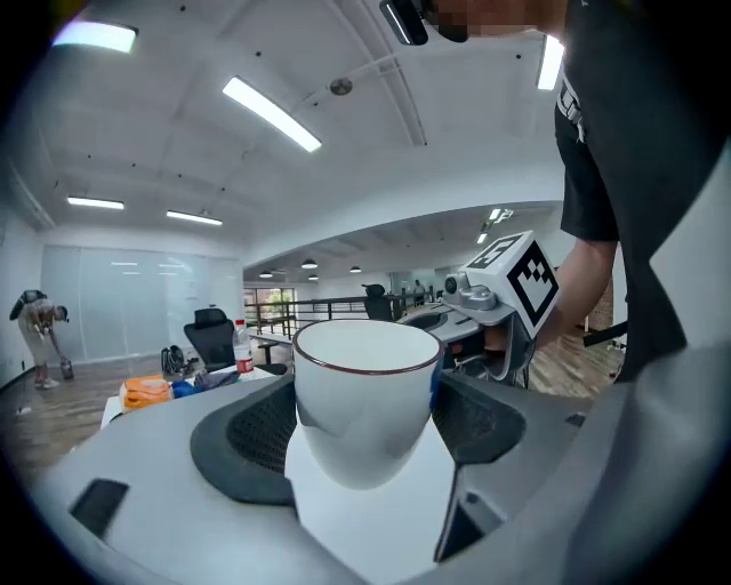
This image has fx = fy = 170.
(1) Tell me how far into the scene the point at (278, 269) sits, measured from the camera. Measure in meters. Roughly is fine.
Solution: Roughly 5.3 metres.
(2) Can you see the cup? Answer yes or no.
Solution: Yes.
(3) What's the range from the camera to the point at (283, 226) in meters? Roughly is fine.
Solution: Roughly 3.9 metres.
